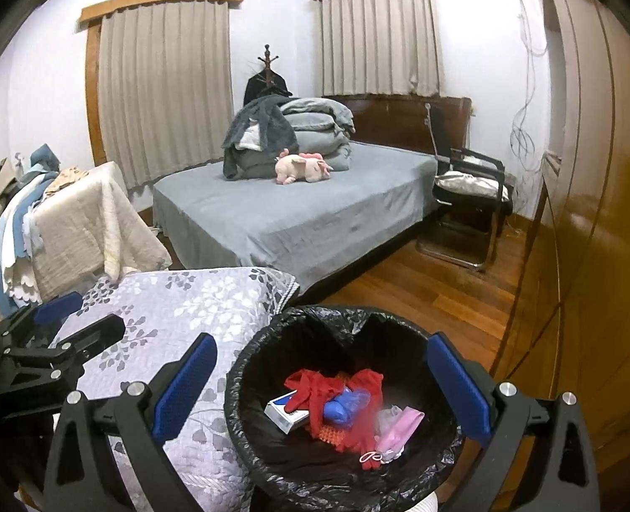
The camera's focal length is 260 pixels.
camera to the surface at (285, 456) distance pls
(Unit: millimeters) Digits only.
248
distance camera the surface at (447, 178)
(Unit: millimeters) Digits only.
1287
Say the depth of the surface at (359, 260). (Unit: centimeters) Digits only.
125.1
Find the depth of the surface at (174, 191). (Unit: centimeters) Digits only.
153.3
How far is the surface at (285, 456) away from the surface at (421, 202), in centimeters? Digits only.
160.3
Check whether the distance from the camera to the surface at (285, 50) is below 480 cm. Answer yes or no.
Yes.
